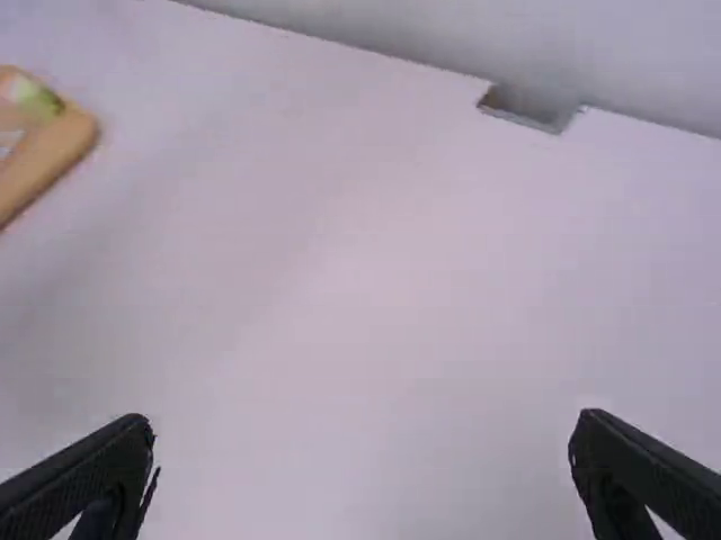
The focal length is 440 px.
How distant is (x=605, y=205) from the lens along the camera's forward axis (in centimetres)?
25.5

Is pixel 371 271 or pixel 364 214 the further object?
pixel 364 214

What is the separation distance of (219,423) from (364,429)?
0.280ft

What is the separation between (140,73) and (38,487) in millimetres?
516

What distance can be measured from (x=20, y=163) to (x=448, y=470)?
0.490 m

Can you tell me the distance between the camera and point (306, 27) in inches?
17.89

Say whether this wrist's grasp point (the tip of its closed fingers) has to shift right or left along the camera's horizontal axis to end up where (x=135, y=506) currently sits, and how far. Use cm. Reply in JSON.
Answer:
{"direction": "left", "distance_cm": 4.6}

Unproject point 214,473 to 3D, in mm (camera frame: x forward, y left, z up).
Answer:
(237, 79, -107)

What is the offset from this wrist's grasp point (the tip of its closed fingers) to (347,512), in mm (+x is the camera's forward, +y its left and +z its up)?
(115, 8, -79)

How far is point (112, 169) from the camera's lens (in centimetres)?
39.9

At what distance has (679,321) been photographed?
214 millimetres

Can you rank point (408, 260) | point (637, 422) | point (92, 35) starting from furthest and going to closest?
point (92, 35) > point (408, 260) > point (637, 422)

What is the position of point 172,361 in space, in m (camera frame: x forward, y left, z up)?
(0.279, 0.120, -0.055)

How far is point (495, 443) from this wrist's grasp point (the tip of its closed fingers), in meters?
0.137

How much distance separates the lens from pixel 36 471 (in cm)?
6.7

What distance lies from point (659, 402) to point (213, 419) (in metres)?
0.228

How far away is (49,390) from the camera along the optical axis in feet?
0.962

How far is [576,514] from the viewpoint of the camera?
0.614 feet

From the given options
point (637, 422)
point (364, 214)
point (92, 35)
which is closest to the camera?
point (637, 422)

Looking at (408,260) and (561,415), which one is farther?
(408,260)

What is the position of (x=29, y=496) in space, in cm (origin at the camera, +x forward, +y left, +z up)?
(6.2, 4.7, -3.1)

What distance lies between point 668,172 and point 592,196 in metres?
0.045

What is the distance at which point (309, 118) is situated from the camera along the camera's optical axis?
0.362 meters

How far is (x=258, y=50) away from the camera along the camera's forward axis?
435 millimetres

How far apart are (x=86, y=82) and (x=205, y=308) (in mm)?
376

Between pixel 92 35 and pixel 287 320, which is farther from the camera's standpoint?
pixel 92 35

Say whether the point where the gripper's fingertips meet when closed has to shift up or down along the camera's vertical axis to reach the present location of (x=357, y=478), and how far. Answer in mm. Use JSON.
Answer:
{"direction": "down", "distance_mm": 65}
